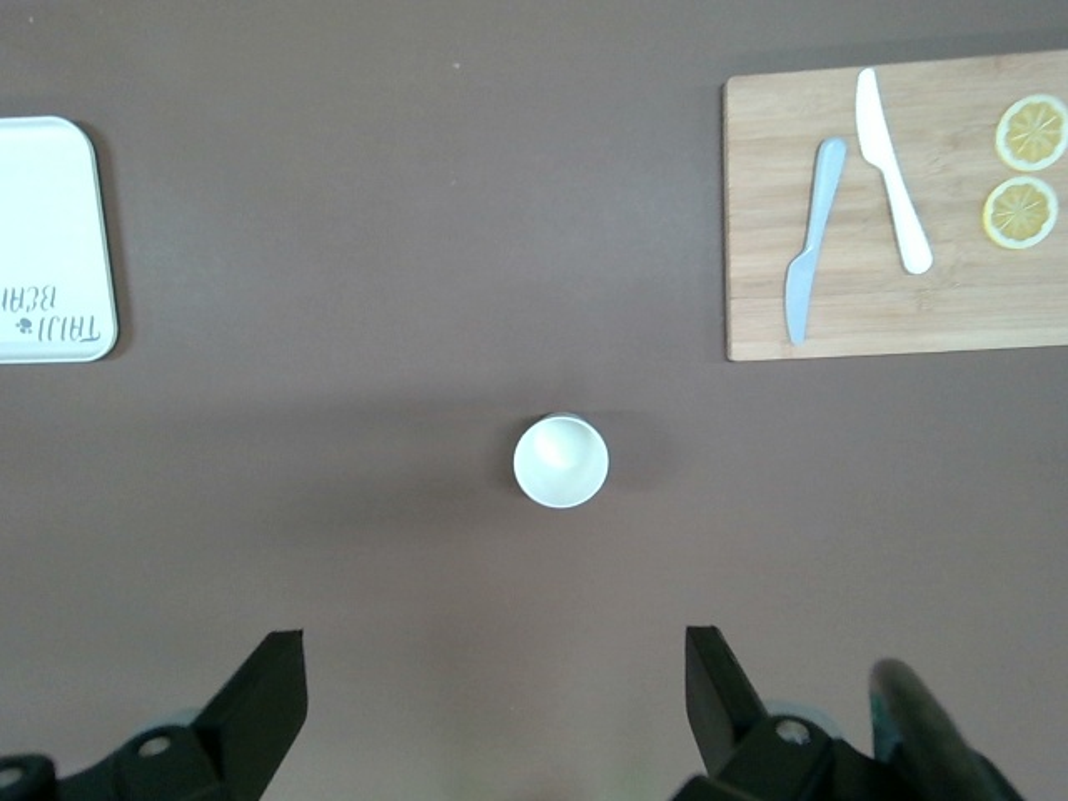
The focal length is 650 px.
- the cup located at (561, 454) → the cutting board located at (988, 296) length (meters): 0.39
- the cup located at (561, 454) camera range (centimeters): 58
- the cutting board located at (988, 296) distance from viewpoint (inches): 22
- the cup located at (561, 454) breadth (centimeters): 8
